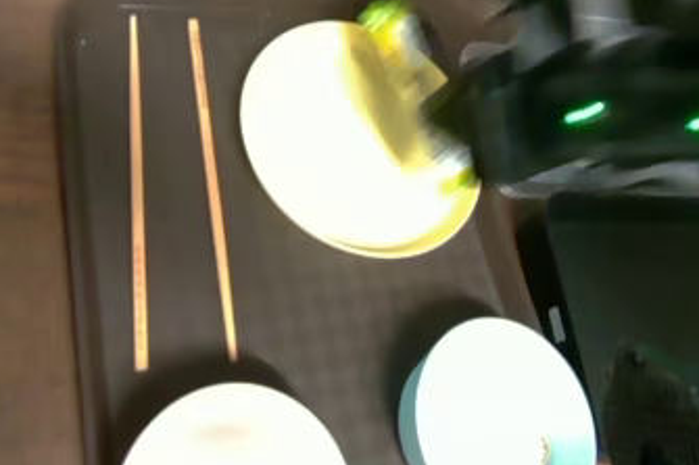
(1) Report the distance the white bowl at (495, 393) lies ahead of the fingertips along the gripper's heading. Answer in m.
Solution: About 0.242 m.
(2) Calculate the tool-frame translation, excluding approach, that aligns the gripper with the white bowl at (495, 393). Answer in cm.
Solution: Right by 13.1 cm; down by 25.7 cm.
